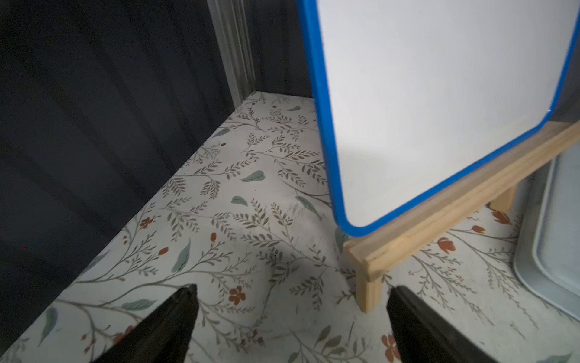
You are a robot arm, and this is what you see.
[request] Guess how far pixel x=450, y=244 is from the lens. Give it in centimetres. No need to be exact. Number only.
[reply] 20
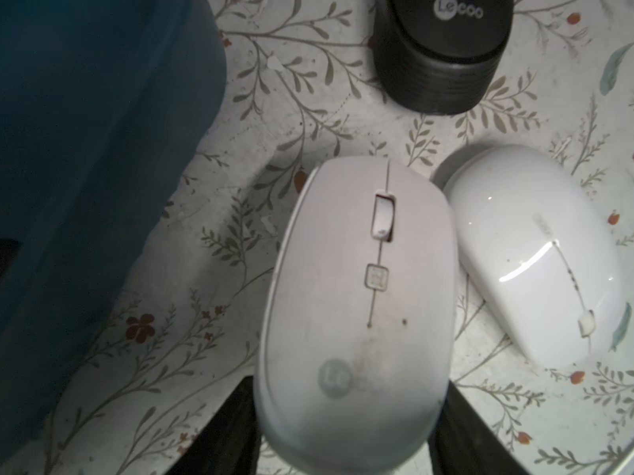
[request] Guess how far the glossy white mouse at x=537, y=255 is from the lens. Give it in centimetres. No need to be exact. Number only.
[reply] 10
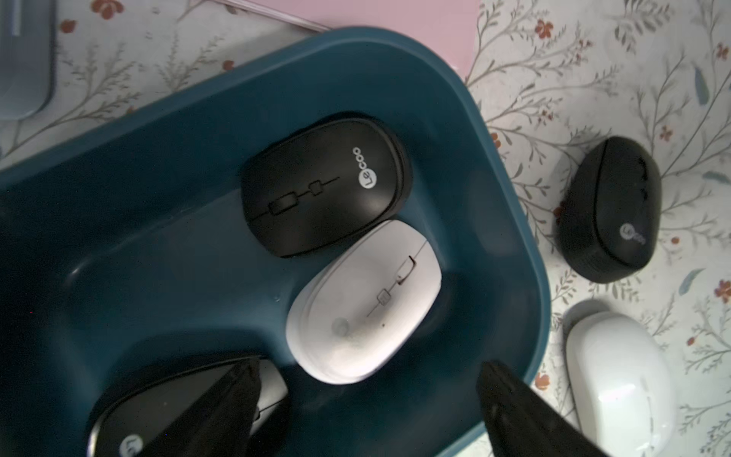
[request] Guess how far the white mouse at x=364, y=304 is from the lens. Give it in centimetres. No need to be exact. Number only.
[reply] 13
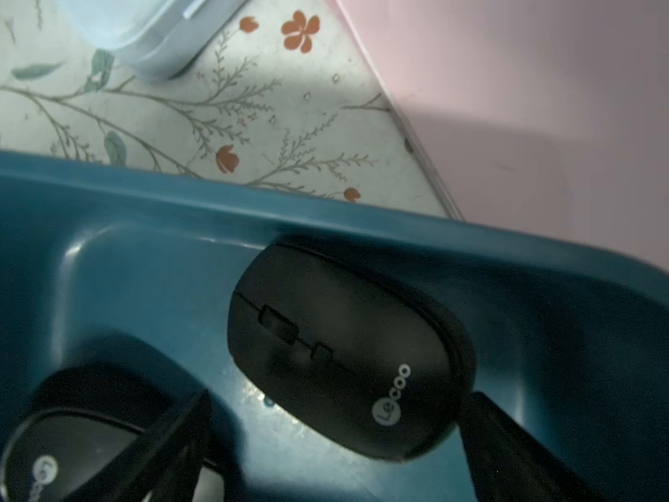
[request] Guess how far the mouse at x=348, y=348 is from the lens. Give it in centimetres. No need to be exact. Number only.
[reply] 10
